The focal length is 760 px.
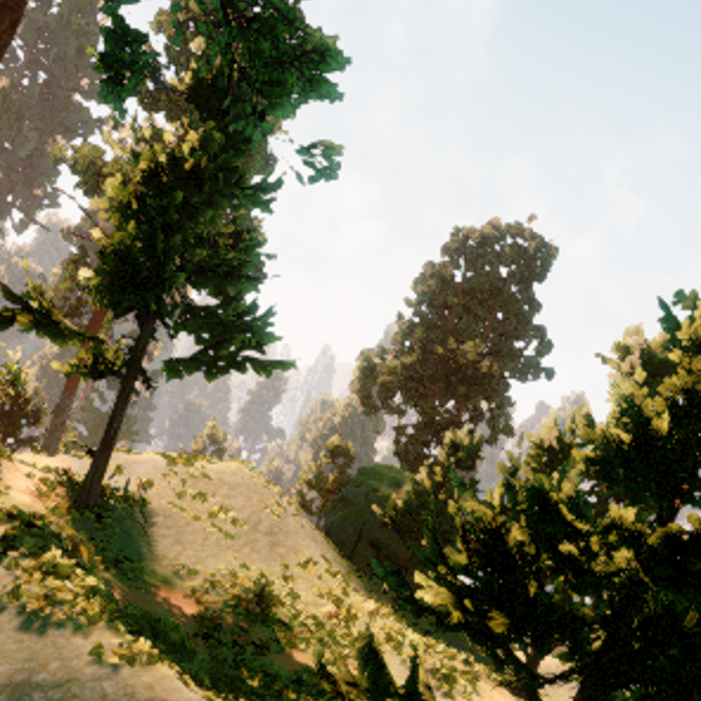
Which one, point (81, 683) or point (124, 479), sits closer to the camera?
point (81, 683)

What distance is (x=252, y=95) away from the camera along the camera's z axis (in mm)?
19056

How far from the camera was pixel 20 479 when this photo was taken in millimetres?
17757

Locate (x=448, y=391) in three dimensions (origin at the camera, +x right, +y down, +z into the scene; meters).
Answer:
(5.47, 2.63, 42.84)

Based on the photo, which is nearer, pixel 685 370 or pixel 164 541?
pixel 685 370

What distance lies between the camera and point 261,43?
12.0m

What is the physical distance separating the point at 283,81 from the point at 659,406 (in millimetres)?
9512

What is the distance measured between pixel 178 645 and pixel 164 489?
7589 mm

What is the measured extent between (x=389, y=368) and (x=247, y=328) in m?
24.6

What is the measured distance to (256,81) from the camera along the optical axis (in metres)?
12.6

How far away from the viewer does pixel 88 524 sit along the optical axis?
17.3 m

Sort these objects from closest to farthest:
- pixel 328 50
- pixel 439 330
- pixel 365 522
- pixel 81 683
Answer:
pixel 81 683 < pixel 328 50 < pixel 365 522 < pixel 439 330

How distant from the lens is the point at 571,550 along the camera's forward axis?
372cm

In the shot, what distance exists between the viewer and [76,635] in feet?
36.8

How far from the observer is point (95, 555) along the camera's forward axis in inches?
639

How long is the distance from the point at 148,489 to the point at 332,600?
5.74m

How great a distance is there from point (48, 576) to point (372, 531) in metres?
15.3

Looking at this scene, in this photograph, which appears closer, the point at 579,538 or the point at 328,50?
the point at 579,538

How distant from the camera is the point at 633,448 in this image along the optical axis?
13.5 ft

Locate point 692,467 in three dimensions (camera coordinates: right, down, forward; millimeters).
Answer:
(1880, 672, 4177)

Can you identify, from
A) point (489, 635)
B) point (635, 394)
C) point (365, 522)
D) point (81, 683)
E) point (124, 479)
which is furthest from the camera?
point (365, 522)

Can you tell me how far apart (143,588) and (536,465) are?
1103 cm

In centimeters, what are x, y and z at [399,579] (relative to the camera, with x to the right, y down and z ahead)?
(28, 135, 425)
